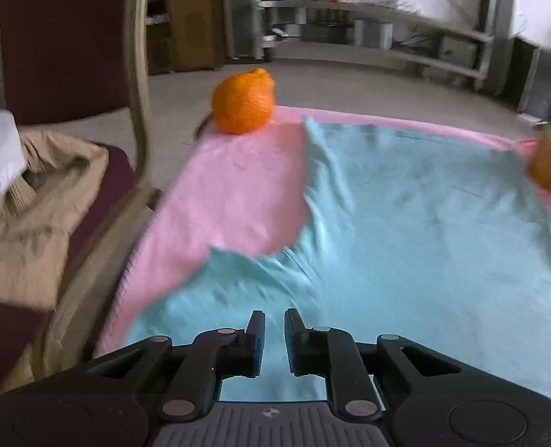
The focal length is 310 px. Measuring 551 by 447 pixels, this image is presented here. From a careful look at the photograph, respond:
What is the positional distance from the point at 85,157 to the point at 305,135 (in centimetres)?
30.5

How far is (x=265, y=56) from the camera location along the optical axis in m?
2.082

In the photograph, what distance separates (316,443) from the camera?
47mm

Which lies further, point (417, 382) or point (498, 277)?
point (498, 277)

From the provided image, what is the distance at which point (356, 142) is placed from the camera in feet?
1.477

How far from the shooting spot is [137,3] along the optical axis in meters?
0.300

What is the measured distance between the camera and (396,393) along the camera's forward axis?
0.069 metres

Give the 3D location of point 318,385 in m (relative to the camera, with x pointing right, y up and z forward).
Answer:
(0.031, -0.115, 0.200)

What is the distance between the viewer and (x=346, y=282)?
26.7cm

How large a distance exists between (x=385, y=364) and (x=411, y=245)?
248 mm

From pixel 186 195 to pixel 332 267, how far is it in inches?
7.62

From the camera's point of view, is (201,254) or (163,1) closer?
(201,254)

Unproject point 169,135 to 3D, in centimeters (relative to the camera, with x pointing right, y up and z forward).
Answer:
(-46.6, 39.7, 129.5)

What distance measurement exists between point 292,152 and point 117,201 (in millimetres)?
240

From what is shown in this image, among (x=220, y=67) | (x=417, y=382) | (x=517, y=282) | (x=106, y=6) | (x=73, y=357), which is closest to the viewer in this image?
(x=417, y=382)

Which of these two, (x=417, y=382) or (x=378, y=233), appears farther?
(x=378, y=233)

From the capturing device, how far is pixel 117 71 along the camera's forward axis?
352 millimetres

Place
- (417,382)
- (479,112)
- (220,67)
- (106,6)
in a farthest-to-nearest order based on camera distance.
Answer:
(220,67) > (479,112) > (106,6) > (417,382)

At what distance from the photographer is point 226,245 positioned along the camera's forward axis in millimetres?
305

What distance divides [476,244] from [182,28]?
2184mm

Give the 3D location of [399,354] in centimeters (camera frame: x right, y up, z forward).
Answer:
(3.6, -3.7, 7.8)

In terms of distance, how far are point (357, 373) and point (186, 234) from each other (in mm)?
271

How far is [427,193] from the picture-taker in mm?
366
